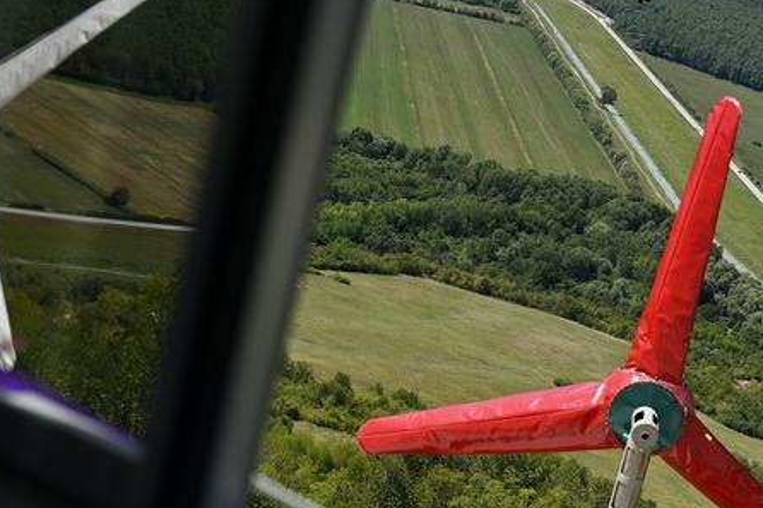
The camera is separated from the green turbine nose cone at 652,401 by 2368 millimetres.
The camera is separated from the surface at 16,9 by 1168 millimetres.
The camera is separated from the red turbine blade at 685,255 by 2483 millimetres.
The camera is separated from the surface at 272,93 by 1081 millimetres.
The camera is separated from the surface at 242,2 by 1086 millimetres.
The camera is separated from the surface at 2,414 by 1073 millimetres.
